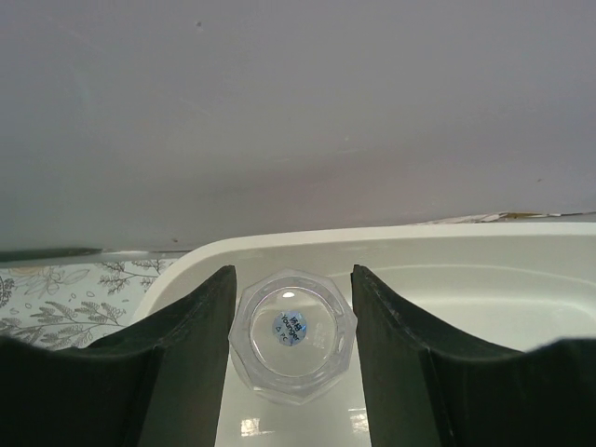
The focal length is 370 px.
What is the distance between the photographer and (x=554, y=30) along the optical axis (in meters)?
0.145

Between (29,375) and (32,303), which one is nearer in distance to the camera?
(29,375)

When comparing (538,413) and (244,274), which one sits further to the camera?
(244,274)

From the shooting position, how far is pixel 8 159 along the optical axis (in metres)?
0.189

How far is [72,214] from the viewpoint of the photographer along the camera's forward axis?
242mm

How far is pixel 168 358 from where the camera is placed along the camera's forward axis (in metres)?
0.068

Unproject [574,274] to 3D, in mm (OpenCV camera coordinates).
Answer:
(184, 31, 241)

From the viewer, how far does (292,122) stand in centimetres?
18.2

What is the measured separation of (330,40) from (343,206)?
0.440ft

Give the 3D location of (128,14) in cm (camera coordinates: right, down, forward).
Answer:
(-5.9, -7.4, 12.6)

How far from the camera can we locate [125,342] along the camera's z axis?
73 mm

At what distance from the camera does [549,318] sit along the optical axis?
257 millimetres

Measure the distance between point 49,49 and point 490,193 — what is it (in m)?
0.268

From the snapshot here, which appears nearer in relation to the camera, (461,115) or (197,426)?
(197,426)

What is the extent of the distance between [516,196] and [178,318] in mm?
269

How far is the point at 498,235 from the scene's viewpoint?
205 mm

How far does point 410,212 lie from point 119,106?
20.8 cm

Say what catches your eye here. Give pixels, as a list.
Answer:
- clear glass (293,330)
